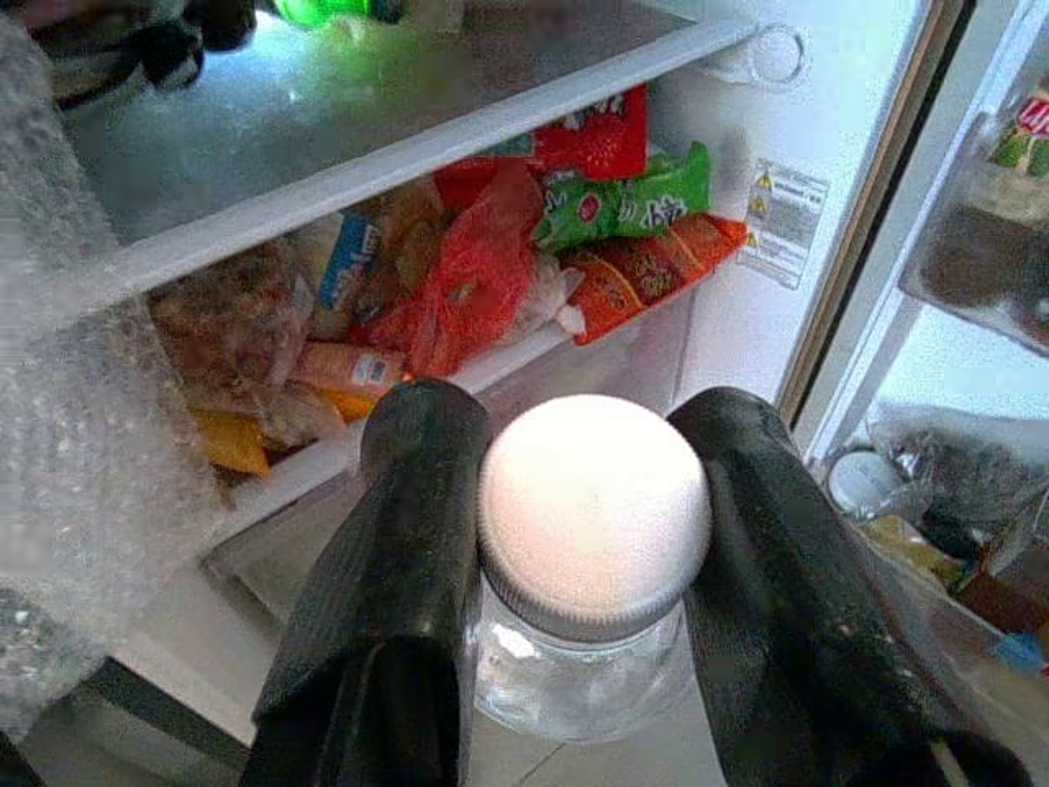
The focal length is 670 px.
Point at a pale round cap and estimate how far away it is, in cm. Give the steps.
Position in the image: (595, 507)
Edge pixels: (594, 395), (594, 640)
Span in the image = 640 - 395 = 245 px
Physical span ≈ 2.8 cm
Distance from the camera = focal length * physical span / span in the image = 670 * 2.8 / 245 = 7.7 cm
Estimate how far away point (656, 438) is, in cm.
8.0
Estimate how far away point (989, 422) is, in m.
0.602
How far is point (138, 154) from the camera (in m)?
0.452
